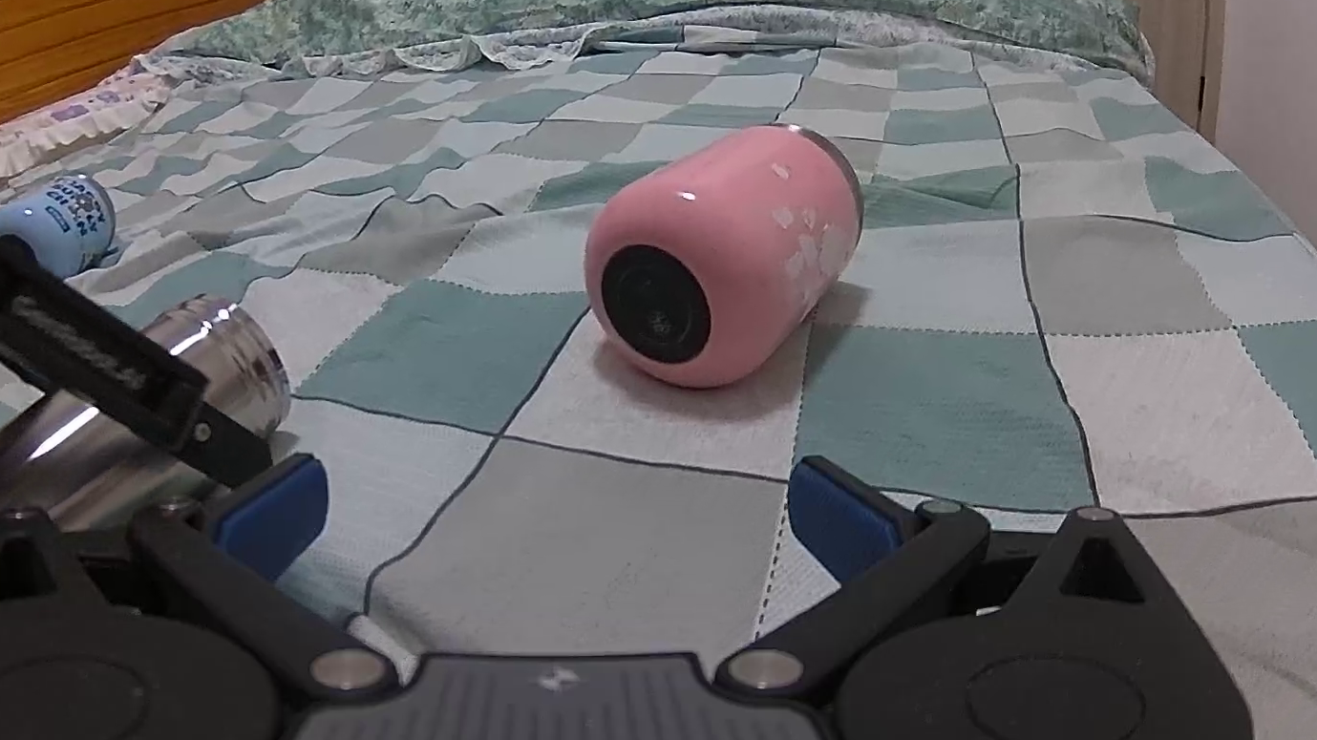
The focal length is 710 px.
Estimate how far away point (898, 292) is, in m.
0.30
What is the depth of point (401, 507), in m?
0.22
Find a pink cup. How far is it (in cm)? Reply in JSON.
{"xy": [710, 256], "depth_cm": 23.0}
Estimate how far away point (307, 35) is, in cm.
126.7
